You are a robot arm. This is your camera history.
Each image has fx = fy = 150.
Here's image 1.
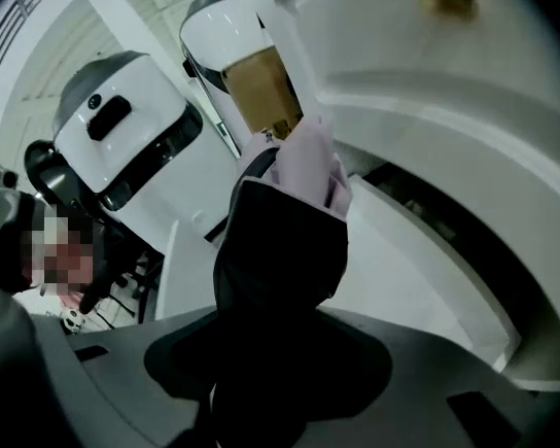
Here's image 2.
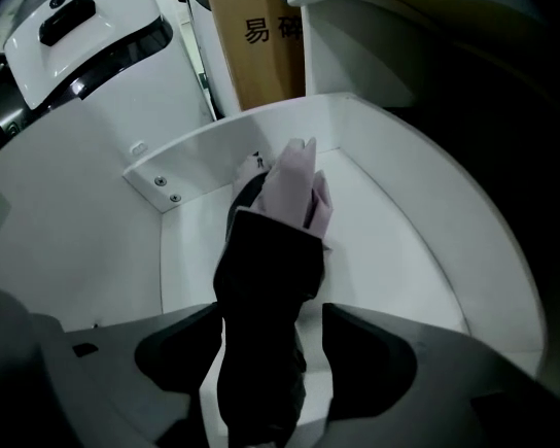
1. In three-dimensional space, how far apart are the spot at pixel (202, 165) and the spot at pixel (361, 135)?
8.3 inches
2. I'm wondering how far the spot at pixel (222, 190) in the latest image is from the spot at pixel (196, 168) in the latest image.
1.9 inches
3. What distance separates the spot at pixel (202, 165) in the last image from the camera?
7.1 inches
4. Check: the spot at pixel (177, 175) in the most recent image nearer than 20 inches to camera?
yep
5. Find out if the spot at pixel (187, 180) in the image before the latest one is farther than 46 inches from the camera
nope
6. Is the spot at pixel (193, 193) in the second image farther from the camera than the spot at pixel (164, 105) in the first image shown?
nope
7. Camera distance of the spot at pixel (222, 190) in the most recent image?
8.3 inches
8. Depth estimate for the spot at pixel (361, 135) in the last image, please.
6.9 inches
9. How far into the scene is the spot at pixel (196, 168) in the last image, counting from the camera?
7.1 inches
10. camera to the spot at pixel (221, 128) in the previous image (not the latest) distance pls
23.7 inches
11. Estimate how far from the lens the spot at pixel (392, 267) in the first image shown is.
8.1 inches
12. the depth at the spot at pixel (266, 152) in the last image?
7.8 inches
